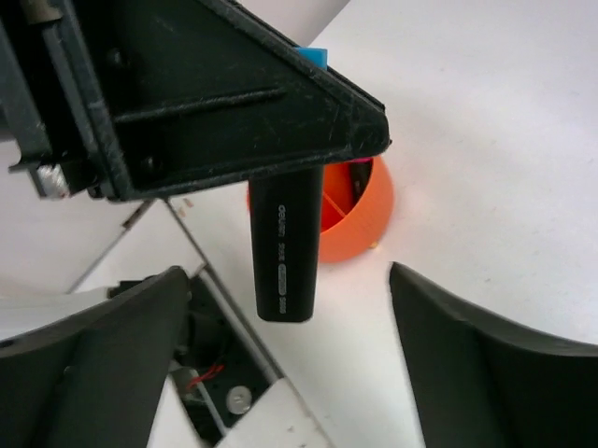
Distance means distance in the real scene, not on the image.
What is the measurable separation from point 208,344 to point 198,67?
0.366m

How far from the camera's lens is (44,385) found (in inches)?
2.62

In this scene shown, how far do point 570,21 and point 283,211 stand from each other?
466 millimetres

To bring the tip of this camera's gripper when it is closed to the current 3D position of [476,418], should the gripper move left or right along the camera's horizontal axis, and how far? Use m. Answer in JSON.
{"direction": "right", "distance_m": 0.042}

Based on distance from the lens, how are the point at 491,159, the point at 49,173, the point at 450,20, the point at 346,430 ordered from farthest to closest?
the point at 450,20 → the point at 491,159 → the point at 346,430 → the point at 49,173

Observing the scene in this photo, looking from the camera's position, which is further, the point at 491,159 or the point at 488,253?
the point at 491,159

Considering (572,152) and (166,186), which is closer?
(166,186)

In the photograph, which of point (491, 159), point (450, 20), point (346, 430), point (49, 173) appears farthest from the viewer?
point (450, 20)

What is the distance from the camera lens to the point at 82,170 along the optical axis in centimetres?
10.1

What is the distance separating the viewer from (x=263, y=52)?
4.05 inches

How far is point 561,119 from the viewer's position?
367 mm

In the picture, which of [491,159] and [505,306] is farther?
[491,159]

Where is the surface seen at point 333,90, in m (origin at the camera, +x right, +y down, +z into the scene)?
(0.009, -0.039, 0.106)

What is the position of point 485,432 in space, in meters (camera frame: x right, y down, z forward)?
(0.037, 0.041, 0.073)

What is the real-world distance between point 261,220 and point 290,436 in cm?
31.6

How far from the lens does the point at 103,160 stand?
0.103 m

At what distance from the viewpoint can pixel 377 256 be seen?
1.323ft

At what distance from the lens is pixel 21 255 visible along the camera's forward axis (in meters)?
0.585

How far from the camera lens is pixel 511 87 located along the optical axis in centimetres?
40.7

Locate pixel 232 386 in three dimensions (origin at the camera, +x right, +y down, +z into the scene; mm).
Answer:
(-79, 184, 421)

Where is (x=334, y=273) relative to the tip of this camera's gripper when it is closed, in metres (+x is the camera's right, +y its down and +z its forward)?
(0.044, 0.035, 0.271)

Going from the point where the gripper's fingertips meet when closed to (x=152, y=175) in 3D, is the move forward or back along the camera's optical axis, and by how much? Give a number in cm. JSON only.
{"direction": "back", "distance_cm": 4.0}

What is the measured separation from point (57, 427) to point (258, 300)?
8.7 cm

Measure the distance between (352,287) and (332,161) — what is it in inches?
11.96

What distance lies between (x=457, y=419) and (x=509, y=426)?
2.2cm

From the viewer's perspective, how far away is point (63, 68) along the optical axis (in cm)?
9.4

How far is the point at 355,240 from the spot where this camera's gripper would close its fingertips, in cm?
22.0
